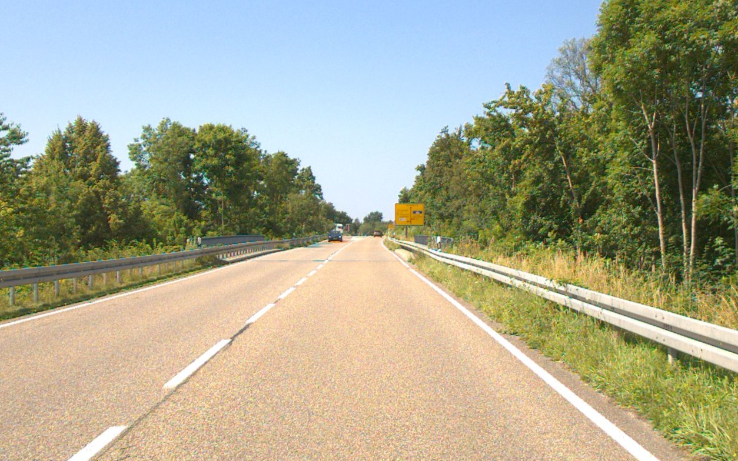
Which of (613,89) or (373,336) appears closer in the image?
(373,336)

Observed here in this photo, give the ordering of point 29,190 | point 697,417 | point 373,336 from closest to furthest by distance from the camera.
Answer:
1. point 697,417
2. point 373,336
3. point 29,190

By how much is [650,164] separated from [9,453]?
22778mm

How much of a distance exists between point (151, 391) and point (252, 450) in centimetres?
278

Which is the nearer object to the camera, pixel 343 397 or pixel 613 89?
pixel 343 397

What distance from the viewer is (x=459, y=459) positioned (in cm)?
630

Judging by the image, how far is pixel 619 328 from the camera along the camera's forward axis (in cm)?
1080

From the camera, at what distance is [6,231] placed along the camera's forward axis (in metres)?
28.5

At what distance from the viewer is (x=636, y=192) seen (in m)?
28.2

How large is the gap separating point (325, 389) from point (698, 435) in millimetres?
3757

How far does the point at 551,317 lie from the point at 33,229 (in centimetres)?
2216

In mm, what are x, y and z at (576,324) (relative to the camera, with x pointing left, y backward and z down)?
(-2599, -11875, 1120)

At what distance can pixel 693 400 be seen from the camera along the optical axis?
23.6 feet

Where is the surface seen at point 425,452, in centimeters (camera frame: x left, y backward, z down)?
(-38, -650, 145)

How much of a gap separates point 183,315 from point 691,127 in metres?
16.7

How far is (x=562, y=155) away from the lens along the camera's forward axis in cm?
3537

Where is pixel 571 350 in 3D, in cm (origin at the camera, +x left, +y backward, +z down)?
(-230, -1071, 130)

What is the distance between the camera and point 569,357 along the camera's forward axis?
35.5ft

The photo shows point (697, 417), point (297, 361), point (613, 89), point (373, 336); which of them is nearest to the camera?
point (697, 417)

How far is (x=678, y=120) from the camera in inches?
1054

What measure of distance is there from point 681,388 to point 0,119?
27.6 m

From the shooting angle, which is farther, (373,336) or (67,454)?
(373,336)

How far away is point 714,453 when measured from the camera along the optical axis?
20.5 ft
